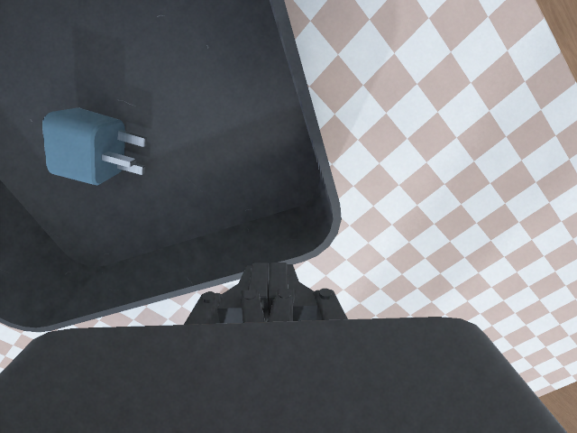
| distance camera to the plug located at (x=87, y=145) (millimetres) | 168 |
| viewer distance to pixel (x=37, y=74) (millimetres) | 185 |
| closest to lens, the bin located at (x=195, y=157) or pixel (x=87, y=178) | pixel (x=87, y=178) |
| farther of pixel (x=305, y=10) and pixel (x=382, y=168) | pixel (x=382, y=168) |
| pixel (x=305, y=10) / pixel (x=105, y=101) distance (millimetres) | 150 |
| camera-to-pixel (x=294, y=126) distance (millimetres) | 201 |
| distance camera to pixel (x=105, y=101) (millimetres) | 193 |
| depth to pixel (x=458, y=160) (millimetres) | 216 |
